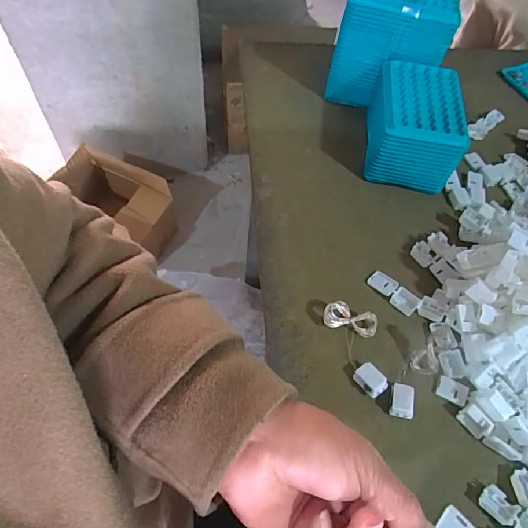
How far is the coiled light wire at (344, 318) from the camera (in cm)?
40.1
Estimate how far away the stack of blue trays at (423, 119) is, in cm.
51.0
